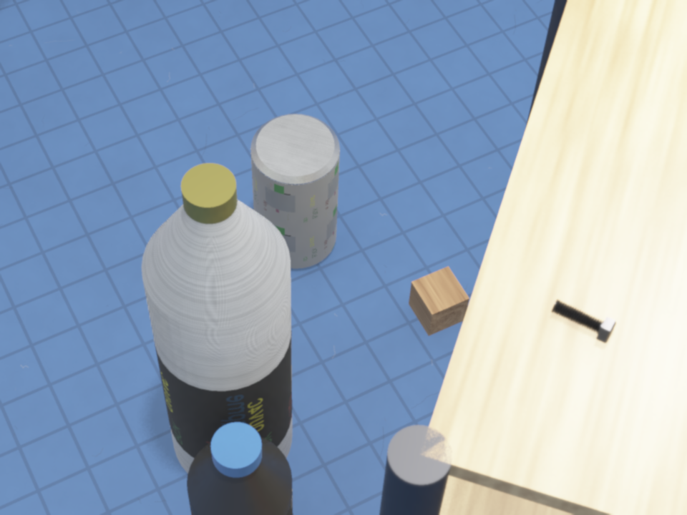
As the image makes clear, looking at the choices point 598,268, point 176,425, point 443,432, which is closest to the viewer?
point 443,432

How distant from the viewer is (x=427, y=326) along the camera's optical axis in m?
1.015

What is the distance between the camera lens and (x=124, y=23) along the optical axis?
119.3cm

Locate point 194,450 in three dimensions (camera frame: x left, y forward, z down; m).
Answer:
(0.103, 0.903, 0.133)

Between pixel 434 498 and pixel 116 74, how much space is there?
828mm

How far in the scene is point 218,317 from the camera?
29.48 inches

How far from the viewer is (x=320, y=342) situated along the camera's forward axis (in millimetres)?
1016

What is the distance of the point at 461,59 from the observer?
1.181 metres

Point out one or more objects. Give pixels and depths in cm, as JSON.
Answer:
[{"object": "bottle", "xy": [240, 476], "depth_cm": 77.9}, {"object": "cube", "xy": [438, 300], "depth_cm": 100.1}]

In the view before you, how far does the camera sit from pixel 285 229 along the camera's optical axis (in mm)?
1003

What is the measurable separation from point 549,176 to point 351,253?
61.5cm

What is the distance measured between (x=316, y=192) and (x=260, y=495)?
26.0 cm

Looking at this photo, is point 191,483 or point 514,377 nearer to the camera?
point 514,377

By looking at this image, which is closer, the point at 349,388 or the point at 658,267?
the point at 658,267

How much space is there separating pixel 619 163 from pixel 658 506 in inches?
5.00

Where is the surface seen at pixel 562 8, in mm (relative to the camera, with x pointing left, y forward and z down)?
(-98, 585, -111)

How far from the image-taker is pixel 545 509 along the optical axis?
66.0cm

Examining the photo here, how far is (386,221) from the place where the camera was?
1.080 metres
